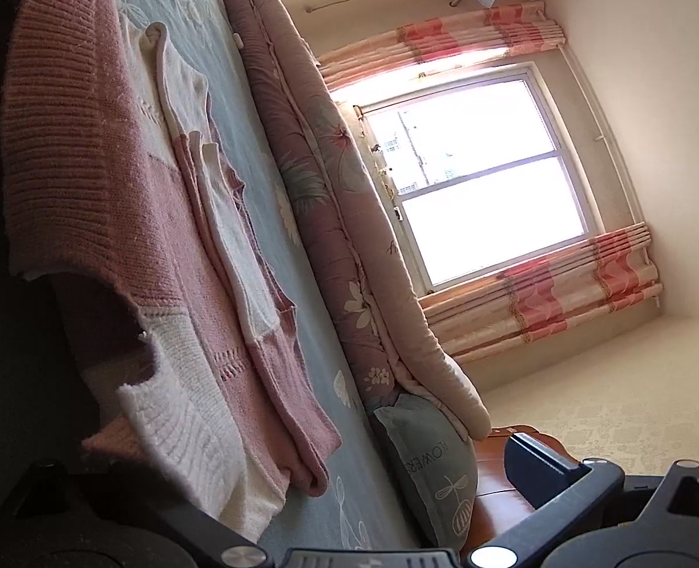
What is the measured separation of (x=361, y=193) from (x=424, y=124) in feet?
6.462

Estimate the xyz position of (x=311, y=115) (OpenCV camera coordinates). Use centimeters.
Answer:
(-10.4, -45.7, 108.7)

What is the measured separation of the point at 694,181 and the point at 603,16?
1199mm

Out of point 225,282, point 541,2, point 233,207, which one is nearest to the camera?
point 225,282

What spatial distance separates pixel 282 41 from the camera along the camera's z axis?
1116mm

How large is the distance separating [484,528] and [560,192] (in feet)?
8.122

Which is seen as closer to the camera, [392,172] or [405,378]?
[405,378]

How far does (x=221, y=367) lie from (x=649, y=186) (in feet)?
9.837

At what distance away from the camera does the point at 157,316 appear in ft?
0.352

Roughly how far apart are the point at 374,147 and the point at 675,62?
1983 millimetres

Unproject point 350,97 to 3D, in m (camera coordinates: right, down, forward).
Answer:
(-0.008, -1.259, 2.672)

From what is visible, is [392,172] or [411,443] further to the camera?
[392,172]

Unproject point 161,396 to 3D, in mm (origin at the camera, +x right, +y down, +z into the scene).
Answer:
(-45, 25, 91)

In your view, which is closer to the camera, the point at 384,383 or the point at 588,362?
the point at 384,383

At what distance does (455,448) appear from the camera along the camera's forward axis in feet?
3.118

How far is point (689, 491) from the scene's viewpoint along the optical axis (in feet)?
0.200

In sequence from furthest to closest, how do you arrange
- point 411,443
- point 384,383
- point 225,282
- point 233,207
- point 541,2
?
point 541,2 → point 384,383 → point 411,443 → point 233,207 → point 225,282

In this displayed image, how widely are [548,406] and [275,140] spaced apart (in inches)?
72.31

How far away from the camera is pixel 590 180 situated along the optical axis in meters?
2.618

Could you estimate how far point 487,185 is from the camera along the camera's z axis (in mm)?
2737

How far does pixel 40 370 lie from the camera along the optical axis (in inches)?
5.02

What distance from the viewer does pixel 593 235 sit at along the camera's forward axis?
2645 millimetres

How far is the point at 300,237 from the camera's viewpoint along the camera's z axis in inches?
41.30
